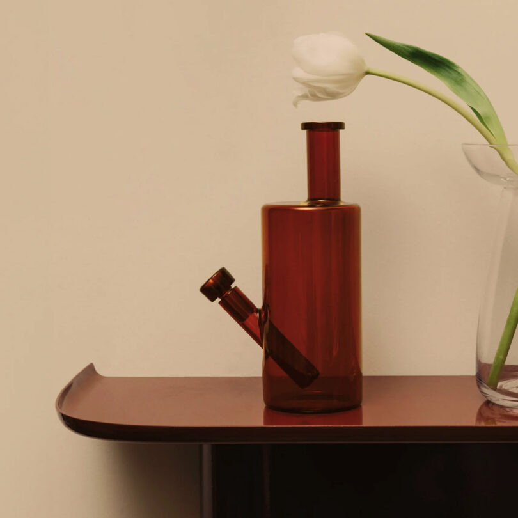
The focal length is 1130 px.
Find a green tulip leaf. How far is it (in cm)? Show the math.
Position in the image: (450, 81)
Endpoints: (366, 32), (506, 140)
Size in pixels = √((506 − 366)² + (140 − 32)²) = 177 px
True size ≈ 14.0 cm
Distance = focal length × true size / size in pixels = 1130 × 14.0 / 177 = 89.4 cm
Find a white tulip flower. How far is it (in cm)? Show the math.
Position in the image: (326, 66)
Endpoints: (291, 75), (362, 58)
Size in pixels = √((362 − 291)² + (75 − 58)²) = 73 px
True size ≈ 5.6 cm
Distance = focal length × true size / size in pixels = 1130 × 5.6 / 73 = 86.7 cm
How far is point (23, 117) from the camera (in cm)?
104.3
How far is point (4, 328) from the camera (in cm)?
104.8
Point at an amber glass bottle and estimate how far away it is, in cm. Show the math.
Position in the image: (314, 286)
Endpoints: (311, 411), (316, 122)
Size in pixels = √((316 − 311)² + (411 − 122)²) = 289 px
True size ≈ 22.7 cm
Distance = focal length × true size / size in pixels = 1130 × 22.7 / 289 = 88.8 cm
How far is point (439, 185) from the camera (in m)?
1.011
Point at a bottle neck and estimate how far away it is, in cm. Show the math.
Position in the image: (323, 164)
Endpoints: (323, 130), (323, 199)
Size in pixels = 199 − 130 = 69 px
True size ≈ 5.5 cm
Distance = focal length × true size / size in pixels = 1130 × 5.5 / 69 = 90.1 cm
